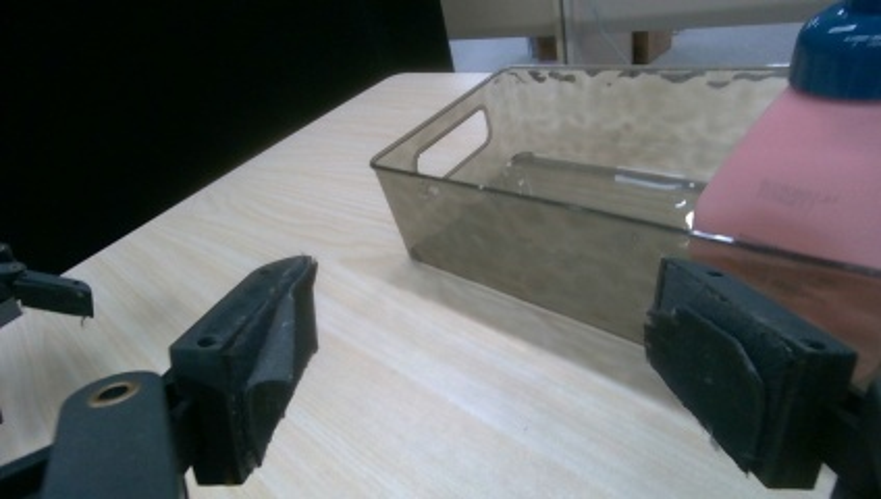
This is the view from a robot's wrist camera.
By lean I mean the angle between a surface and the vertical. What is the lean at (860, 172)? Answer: About 31°.
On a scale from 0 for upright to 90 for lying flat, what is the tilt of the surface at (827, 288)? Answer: About 5°.
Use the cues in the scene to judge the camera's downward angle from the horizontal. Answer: About 37°.
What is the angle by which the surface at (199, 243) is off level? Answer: About 0°.
